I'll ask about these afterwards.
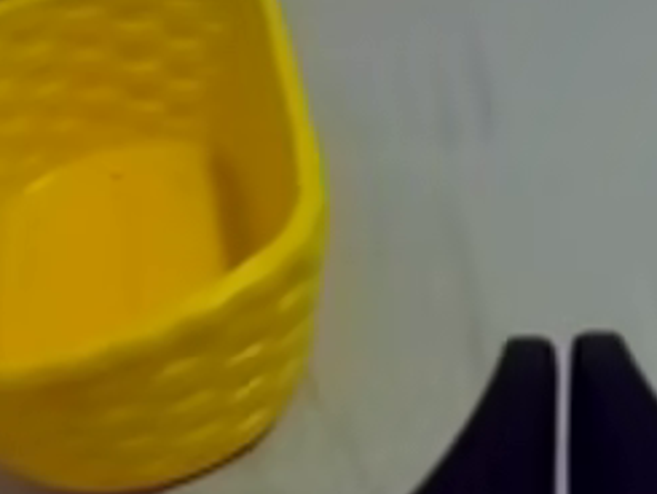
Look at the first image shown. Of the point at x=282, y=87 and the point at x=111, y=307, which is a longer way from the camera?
point at x=111, y=307
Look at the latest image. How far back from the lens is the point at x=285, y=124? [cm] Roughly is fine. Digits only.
40
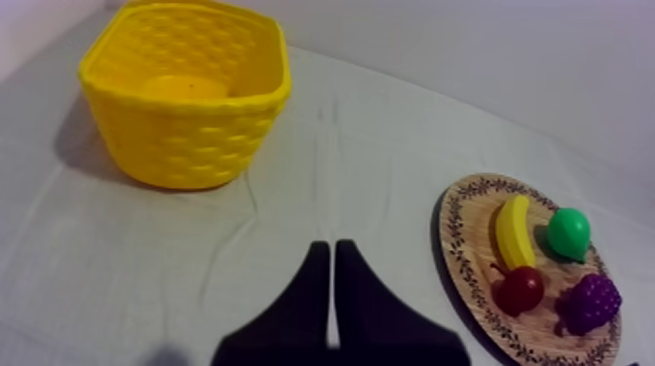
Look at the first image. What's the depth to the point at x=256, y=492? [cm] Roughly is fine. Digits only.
43
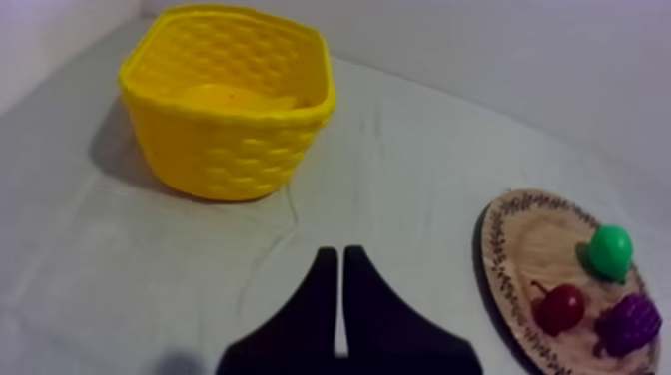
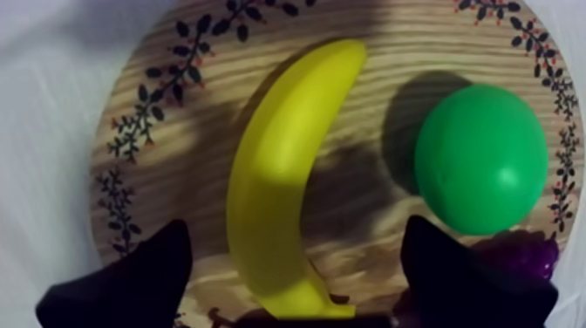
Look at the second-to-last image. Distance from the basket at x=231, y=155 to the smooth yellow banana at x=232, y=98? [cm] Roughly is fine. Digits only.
20
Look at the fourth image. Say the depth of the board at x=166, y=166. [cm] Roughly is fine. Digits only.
16
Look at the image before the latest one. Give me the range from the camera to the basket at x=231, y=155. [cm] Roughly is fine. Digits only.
31
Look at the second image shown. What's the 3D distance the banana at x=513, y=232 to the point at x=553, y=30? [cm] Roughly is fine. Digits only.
46
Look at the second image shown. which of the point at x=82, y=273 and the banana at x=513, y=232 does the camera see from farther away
banana at x=513, y=232
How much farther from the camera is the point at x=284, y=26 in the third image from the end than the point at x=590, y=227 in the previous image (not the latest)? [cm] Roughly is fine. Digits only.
14
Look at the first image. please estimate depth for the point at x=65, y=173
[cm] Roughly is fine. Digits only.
54
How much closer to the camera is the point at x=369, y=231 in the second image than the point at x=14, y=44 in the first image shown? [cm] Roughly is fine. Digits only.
10
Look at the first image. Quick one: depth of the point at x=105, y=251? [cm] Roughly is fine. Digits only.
51
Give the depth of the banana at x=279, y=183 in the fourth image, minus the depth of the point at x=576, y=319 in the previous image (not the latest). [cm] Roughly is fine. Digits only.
-19
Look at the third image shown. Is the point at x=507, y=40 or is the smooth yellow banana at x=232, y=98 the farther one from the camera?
point at x=507, y=40
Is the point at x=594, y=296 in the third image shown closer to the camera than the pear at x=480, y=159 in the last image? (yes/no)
no
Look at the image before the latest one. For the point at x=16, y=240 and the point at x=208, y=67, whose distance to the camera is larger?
point at x=208, y=67
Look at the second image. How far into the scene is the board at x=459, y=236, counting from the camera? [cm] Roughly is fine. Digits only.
41
